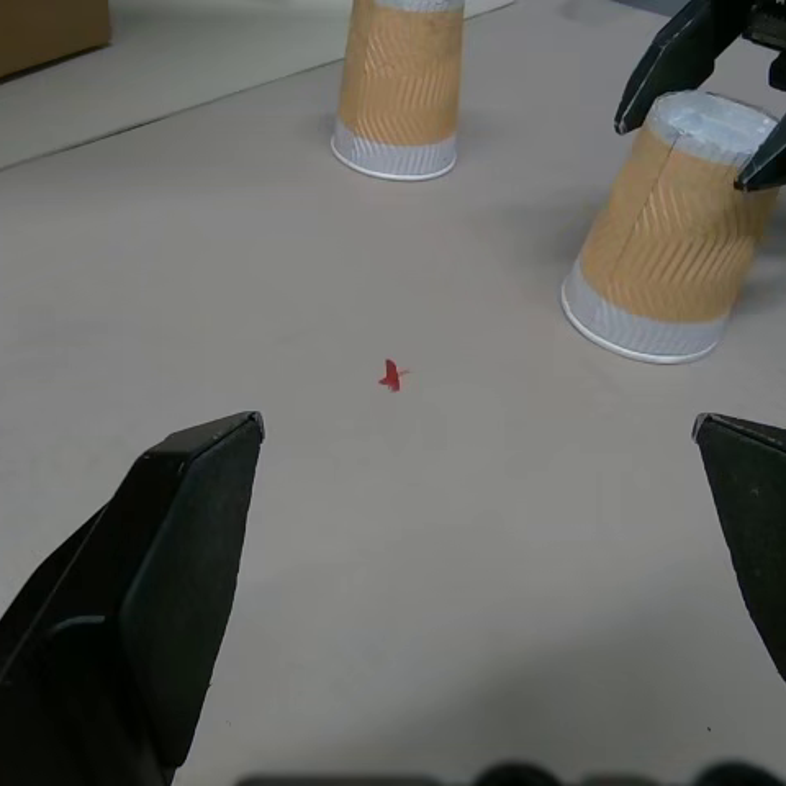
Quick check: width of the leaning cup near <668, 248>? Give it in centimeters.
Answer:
Approx. 6.2 cm.
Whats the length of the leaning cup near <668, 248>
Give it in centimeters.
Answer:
Approx. 9.7 cm.
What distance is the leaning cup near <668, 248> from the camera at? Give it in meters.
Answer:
Approx. 0.234 m.
